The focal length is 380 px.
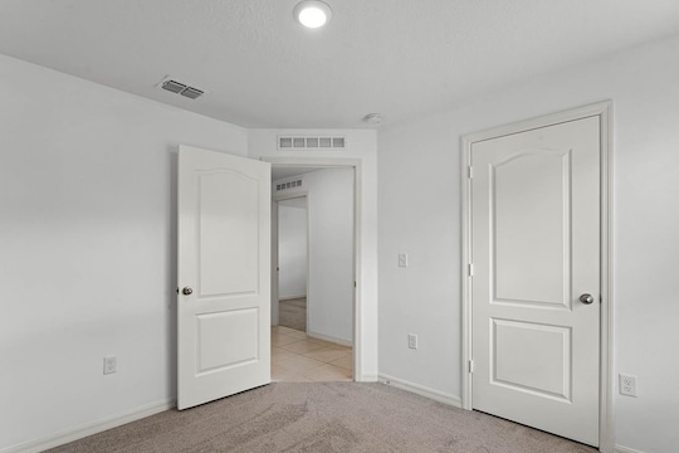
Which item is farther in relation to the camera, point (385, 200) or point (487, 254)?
point (385, 200)

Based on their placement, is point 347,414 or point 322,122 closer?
point 347,414

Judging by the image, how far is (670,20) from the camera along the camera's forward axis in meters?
2.06

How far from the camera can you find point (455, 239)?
3079mm

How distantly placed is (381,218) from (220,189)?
4.88ft

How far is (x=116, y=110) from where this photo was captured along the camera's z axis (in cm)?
268

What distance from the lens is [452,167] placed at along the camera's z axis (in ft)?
10.3

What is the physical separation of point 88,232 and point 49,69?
1051 mm

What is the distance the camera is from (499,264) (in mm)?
2808

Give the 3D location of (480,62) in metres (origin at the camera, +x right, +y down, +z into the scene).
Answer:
(0.88, -1.02, 2.43)

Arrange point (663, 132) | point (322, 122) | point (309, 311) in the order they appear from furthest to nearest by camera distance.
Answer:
point (309, 311)
point (322, 122)
point (663, 132)

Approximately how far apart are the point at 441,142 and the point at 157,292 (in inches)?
102

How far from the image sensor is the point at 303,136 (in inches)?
142

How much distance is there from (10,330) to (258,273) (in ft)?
5.73

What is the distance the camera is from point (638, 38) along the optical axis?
87.4 inches

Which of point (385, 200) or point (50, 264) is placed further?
point (385, 200)

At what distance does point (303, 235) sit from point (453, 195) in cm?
721

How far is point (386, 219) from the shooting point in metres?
3.56

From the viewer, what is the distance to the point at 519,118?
2.77 m

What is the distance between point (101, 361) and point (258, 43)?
2329mm

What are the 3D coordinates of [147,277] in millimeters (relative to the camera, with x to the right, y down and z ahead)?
(-1464, 390, 2810)

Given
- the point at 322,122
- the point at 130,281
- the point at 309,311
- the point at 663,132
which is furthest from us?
the point at 309,311

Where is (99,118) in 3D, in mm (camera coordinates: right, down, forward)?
(-1671, -746, 2597)
